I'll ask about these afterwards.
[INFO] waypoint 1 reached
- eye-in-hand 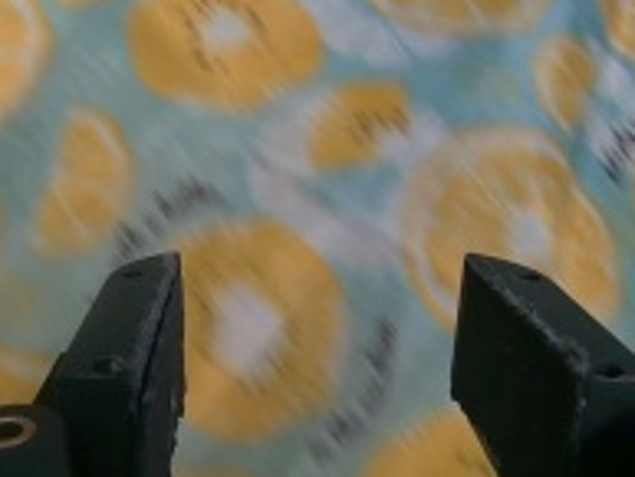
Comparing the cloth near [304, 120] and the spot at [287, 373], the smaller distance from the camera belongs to the spot at [287, 373].
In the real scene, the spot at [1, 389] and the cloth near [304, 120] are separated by 11.8 centimeters, point to point.
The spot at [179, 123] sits 21.4 centimeters from the camera.
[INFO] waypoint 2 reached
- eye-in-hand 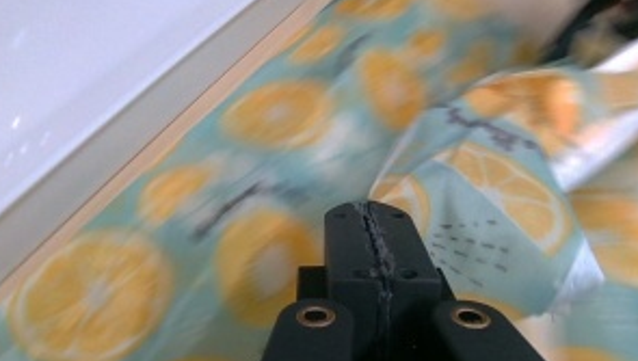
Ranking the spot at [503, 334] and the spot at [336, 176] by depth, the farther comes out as the spot at [336, 176].
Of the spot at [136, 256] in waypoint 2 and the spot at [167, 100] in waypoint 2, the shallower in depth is the spot at [136, 256] in waypoint 2.
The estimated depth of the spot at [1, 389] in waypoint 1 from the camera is 17.0 centimeters.
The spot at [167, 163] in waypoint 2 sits 20.4 centimeters from the camera.
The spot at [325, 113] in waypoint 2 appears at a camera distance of 23.7 centimeters.
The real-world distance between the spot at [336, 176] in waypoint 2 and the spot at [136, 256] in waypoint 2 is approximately 9.4 centimeters.
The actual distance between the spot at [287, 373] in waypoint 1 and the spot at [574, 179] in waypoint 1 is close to 11.4 centimeters.
